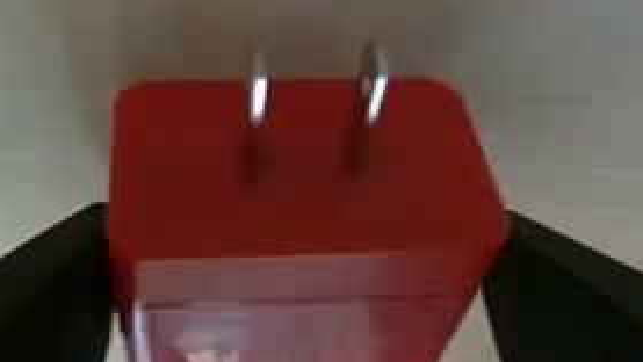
Input: Give the depth of the spot at pixel (407, 59) relative to the camera. A rough figure will do. Answer in a sentence.
Output: From where the picture was taken, the spot at pixel (407, 59) is about 11 cm away.
Input: Checking: how far is the spot at pixel (24, 154) from my camera right now? A rough figure will do. Answer in a sentence.
Output: Along the camera's viewing axis, the spot at pixel (24, 154) is 11 cm out.
Input: How distant is the spot at pixel (3, 75) from the spot at pixel (407, 265)? A rough figure will do. Answer in a sentence.
Output: The Euclidean distance from the spot at pixel (407, 265) to the spot at pixel (3, 75) measures 6 cm.
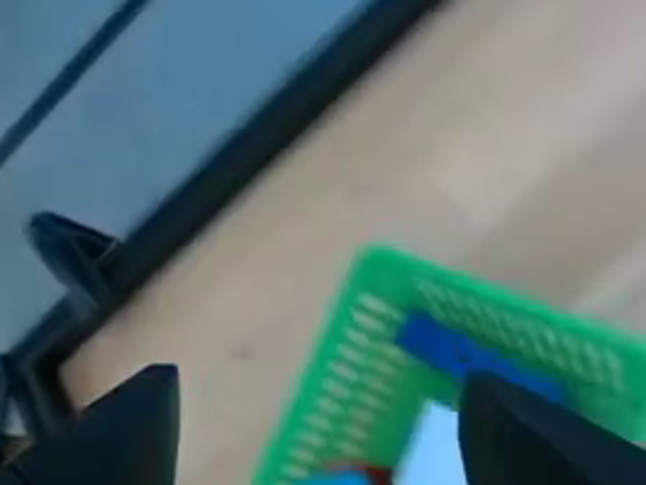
Input: Give the depth of the spot at pixel (464, 364) relative to the camera. A rough figure will do. Answer in a sentence.
Output: From where the picture was taken, the spot at pixel (464, 364) is about 29 cm away.
Input: Checking: how far is the spot at pixel (174, 132) from my camera right now? A rough figure will do. Answer in a sentence.
Output: Along the camera's viewing axis, the spot at pixel (174, 132) is 161 cm out.
Input: How distant is the spot at pixel (149, 30) from the spot at pixel (174, 132)? A rough figure will do. Answer in a sentence.
Output: The Euclidean distance from the spot at pixel (174, 132) to the spot at pixel (149, 30) measures 29 cm.
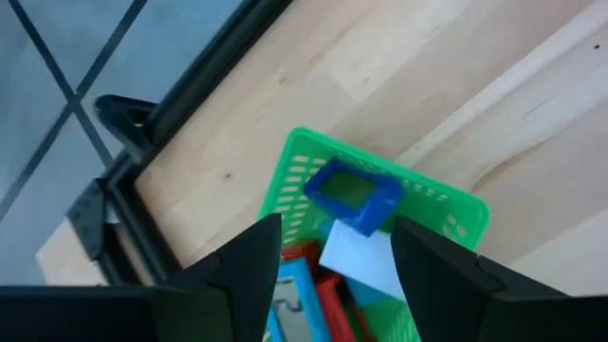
Input: Give the depth of the spot at pixel (411, 61) relative to the camera. A rough figure will do. Answer in a sentence.
Output: From where the picture was taken, the spot at pixel (411, 61) is about 21 cm away.
Input: Checking: how far is the spot at pixel (109, 71) from my camera right now? A rough figure will do. Answer in a sentence.
Output: Along the camera's viewing axis, the spot at pixel (109, 71) is 155 cm out.
Input: How distant is the spot at pixel (421, 92) from the spot at pixel (43, 27)? A rough figure will do. Answer in a sentence.
Output: The Euclidean distance from the spot at pixel (43, 27) to the spot at pixel (421, 92) measures 236 cm.
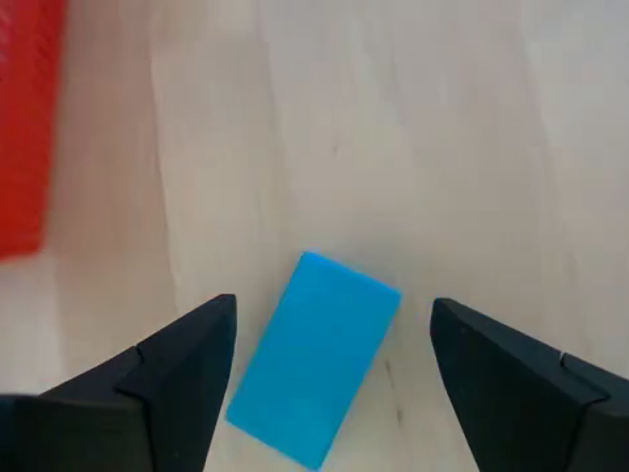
Input: Give the depth of the spot at pixel (434, 45) relative to the camera. A rough figure will do. Answer in a sentence.
Output: From where the picture was taken, the spot at pixel (434, 45) is about 16 cm away.
Input: Checking: how far is the spot at pixel (168, 118) from my camera right now? A rough figure will do. Answer in a sentence.
Output: Along the camera's viewing axis, the spot at pixel (168, 118) is 16 cm out.
Input: How distant is the spot at pixel (590, 26) from the spot at pixel (434, 45)? A rough figure will do. Answer in a sentence.
Output: The Euclidean distance from the spot at pixel (434, 45) to the spot at pixel (590, 26) measures 5 cm.
